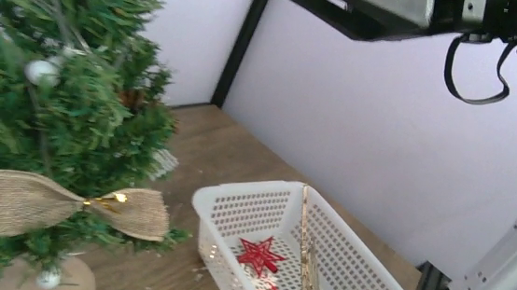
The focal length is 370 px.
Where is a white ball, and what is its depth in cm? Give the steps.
Position in the image: (38, 71)
Endpoints: (25, 73), (58, 73)
Apparent span = 58 - 25 = 33 px
Real span ≈ 2.0 cm
Distance = focal length · real span / apparent span = 370 · 2.0 / 33 = 22.4 cm
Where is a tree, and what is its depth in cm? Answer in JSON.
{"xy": [88, 128], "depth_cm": 21.4}
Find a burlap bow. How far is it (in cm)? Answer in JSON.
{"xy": [34, 202], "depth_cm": 23.3}
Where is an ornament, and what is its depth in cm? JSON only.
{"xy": [258, 254], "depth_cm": 62.0}
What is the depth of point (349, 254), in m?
0.645
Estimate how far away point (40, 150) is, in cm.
23.0
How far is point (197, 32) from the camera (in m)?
0.842
